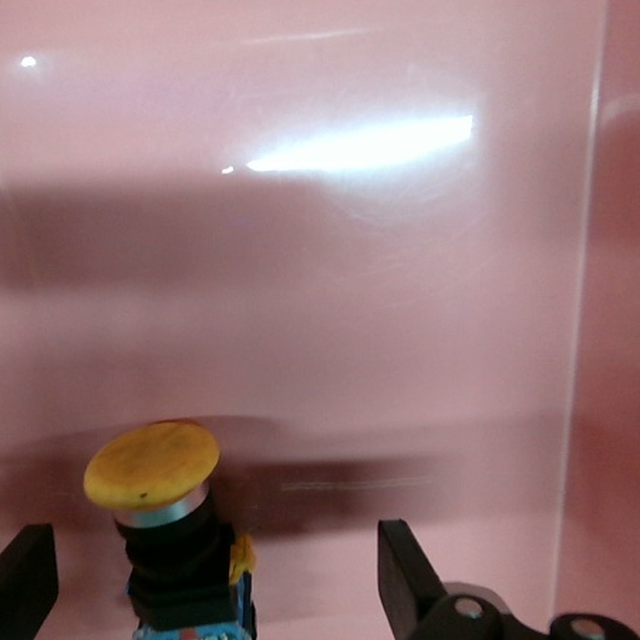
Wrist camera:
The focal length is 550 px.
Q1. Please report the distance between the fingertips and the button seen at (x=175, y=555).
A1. 1.3 centimetres

